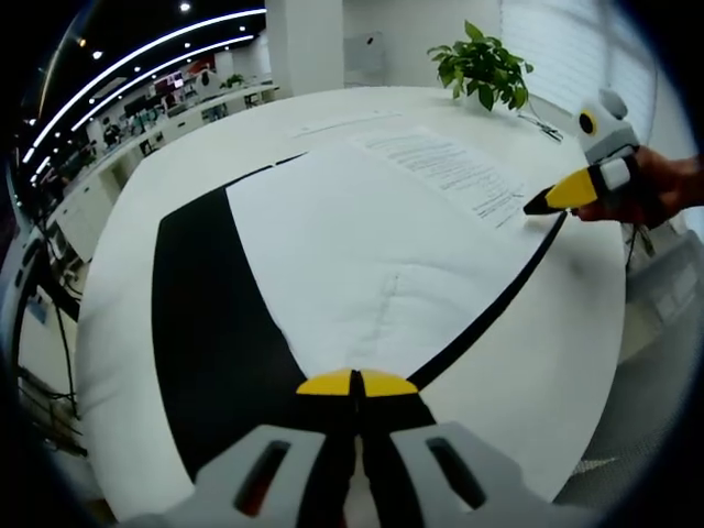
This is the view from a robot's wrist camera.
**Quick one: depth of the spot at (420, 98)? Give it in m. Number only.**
0.714

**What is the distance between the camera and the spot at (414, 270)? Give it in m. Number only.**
0.163

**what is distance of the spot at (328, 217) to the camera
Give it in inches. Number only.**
8.2

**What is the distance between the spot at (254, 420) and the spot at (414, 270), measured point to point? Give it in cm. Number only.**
14.6

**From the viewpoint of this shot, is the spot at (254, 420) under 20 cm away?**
Yes.

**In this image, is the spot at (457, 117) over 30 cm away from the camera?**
Yes.

